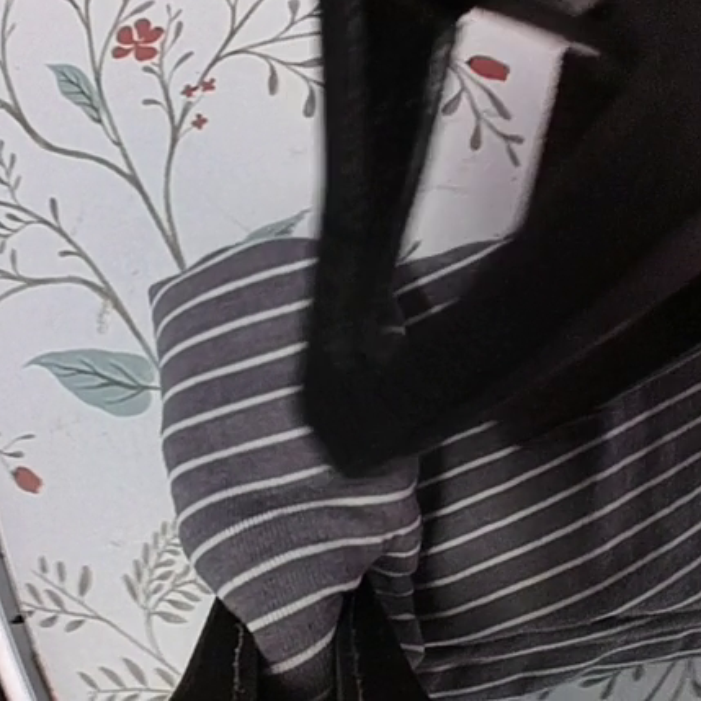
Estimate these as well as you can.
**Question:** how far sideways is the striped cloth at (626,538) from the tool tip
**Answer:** 69 mm to the right.

